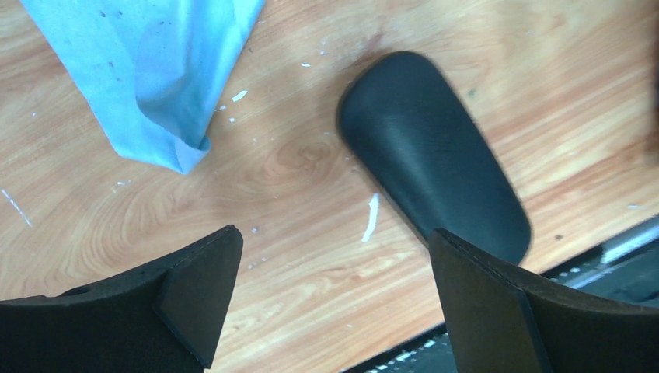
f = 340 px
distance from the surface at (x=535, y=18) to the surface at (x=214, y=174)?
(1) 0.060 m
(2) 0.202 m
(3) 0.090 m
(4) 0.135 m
(2)
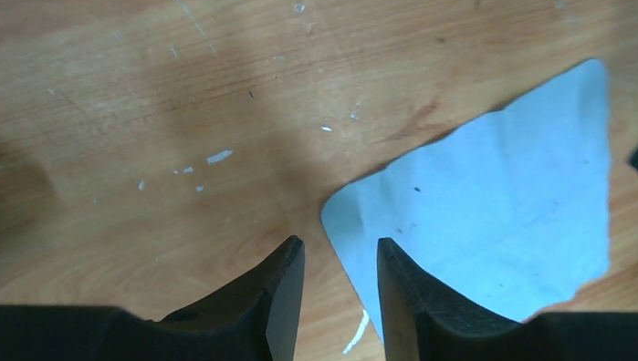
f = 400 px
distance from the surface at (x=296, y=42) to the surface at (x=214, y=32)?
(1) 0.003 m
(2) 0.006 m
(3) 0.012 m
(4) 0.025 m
(4)
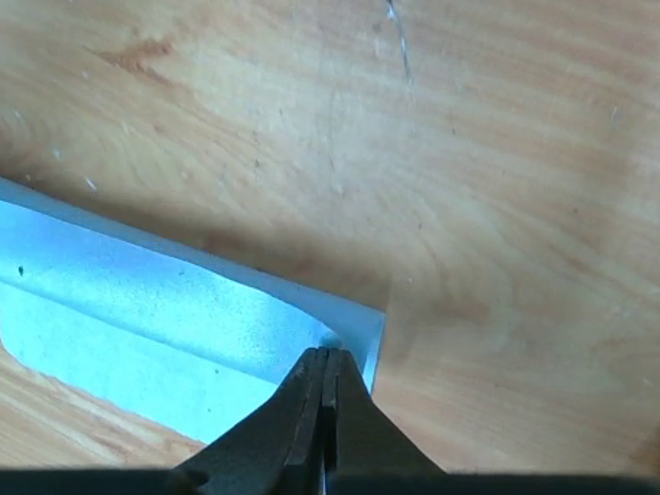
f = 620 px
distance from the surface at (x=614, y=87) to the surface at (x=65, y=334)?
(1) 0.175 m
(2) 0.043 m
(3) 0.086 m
(1)
